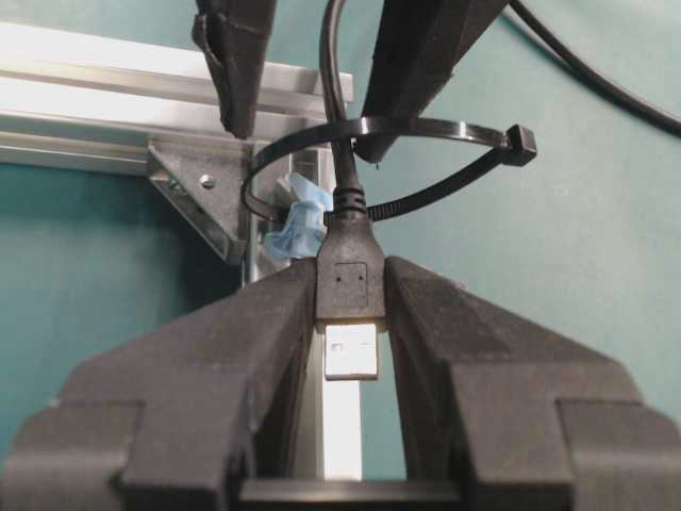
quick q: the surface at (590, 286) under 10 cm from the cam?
no
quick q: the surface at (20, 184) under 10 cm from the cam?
no
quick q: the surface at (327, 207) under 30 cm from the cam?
yes
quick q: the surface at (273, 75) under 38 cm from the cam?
yes
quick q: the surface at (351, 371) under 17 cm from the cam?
yes
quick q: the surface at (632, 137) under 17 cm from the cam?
no
